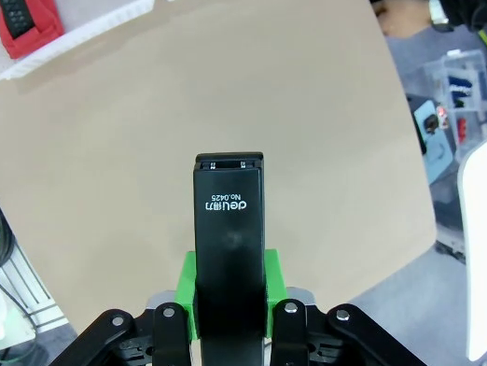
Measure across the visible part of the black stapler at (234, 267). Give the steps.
Real span: about 2.6 cm
Edges: (196, 269), (265, 266)
Span in pixels = sqrt((265 - 196)^2 + (269 - 266)^2) = 69 px
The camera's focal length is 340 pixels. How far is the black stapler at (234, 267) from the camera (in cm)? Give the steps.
Depth = focal length * real span / span in pixels = 340 * 2.6 / 69 = 12.8 cm
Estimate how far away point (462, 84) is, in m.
1.373
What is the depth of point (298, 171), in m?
0.448
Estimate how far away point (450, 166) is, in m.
1.042
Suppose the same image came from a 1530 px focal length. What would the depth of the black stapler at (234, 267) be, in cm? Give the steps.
Depth = focal length * real span / span in pixels = 1530 * 2.6 / 69 = 57.7 cm
